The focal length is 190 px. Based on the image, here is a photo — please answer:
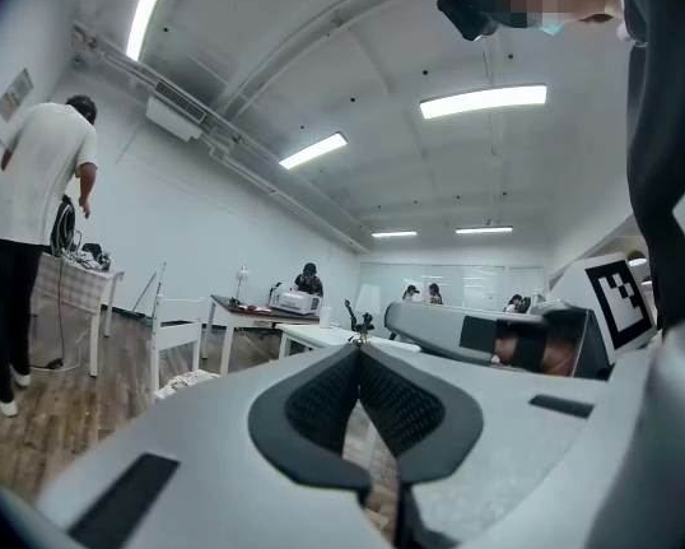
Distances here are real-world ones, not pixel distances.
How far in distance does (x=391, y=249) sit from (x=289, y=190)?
11.415 ft

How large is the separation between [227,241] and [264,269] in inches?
37.73

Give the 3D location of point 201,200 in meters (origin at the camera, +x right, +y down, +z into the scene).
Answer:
(-2.449, -1.201, 2.792)

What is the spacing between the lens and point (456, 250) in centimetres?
473.0

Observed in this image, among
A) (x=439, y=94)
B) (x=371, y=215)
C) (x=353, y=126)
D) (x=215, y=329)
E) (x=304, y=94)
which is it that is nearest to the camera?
(x=439, y=94)

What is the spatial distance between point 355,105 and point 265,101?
142.0 cm

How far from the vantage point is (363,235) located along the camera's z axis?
6.330 m

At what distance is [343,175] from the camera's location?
12.992 feet

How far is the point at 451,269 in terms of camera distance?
4.699 meters

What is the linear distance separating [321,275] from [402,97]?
439.2 cm

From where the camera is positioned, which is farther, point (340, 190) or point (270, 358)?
point (340, 190)

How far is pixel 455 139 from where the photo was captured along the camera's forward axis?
2321 mm

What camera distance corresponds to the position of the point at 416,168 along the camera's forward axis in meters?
3.247

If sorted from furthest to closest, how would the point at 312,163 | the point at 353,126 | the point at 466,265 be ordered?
the point at 466,265 > the point at 312,163 > the point at 353,126

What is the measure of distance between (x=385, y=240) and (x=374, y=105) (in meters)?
4.294

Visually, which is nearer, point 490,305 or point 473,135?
point 473,135

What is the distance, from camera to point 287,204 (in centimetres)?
381.5

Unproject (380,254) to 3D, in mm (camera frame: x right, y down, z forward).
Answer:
(1203, -649, 6061)

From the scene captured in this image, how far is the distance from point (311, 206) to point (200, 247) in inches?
105.14

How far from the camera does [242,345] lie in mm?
2786

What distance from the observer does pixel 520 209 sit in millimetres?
3417

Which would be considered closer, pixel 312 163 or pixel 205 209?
pixel 205 209

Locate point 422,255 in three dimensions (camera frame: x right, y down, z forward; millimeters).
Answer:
(2300, -528, 5261)
